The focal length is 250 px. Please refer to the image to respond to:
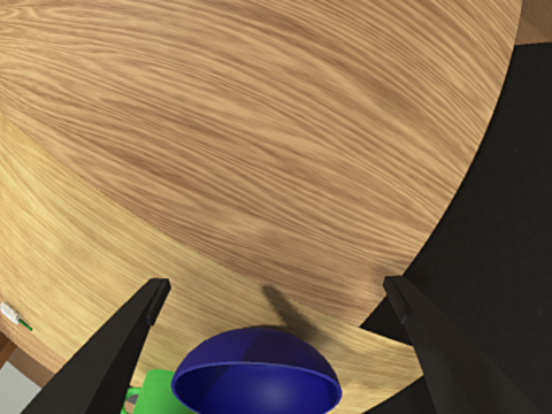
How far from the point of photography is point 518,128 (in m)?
0.368

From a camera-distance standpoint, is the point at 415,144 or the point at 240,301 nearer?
the point at 415,144

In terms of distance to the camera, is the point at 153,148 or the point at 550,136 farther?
the point at 550,136

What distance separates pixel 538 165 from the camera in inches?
11.90

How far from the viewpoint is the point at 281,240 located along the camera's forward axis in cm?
17.1

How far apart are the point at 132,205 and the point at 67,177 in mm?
68

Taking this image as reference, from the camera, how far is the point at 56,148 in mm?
141

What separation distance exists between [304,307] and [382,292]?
0.225 ft

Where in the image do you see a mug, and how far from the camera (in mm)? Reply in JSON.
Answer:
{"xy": [156, 396], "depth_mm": 203}

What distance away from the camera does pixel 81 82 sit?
12.4 cm

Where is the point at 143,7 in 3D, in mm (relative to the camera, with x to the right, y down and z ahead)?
(-86, -129, 109)

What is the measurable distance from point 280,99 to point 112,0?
0.144m

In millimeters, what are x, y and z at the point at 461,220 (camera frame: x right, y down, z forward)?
(454, 32, 493)

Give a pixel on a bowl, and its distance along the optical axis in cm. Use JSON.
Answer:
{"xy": [255, 380], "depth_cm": 22.2}

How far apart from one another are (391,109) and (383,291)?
14.5 cm

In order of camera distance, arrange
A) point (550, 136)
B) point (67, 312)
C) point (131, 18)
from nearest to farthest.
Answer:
point (131, 18) < point (67, 312) < point (550, 136)

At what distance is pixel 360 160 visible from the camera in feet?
0.494

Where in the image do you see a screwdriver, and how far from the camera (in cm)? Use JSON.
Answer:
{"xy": [15, 314], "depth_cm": 21.2}

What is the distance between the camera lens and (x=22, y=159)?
0.461ft

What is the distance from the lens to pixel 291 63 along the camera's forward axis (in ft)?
0.421
